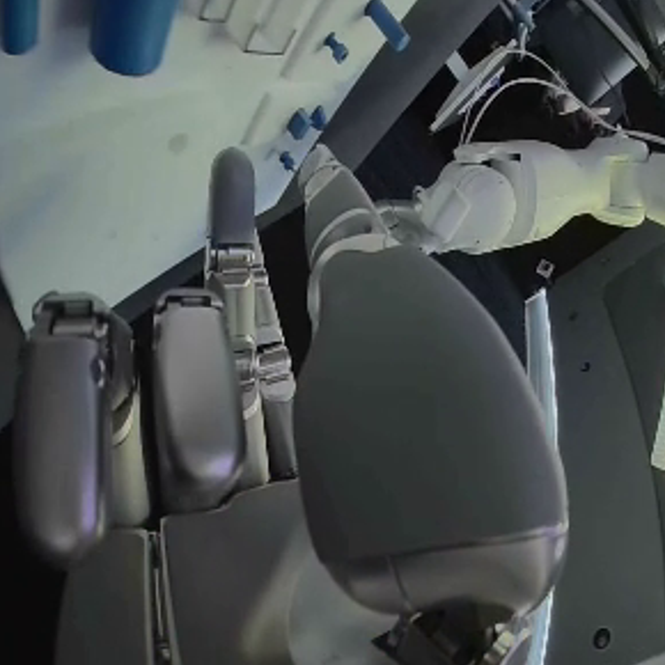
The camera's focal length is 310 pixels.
Need the farther of pixel (388,180) and pixel (319,127) from the camera. Format: JSON -> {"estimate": "pixel (388,180)"}
I want to know how far pixel (124,53) is from the camera. (in centimeters) Round it. Format: JSON -> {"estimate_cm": 8}
Is pixel (340,83) nearer to the point the photo was taken from than pixel (528,37)? Format: JSON -> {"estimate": true}
So is pixel (269,108) further from the camera than 40 centimetres, would you say? Format: JSON -> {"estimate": false}
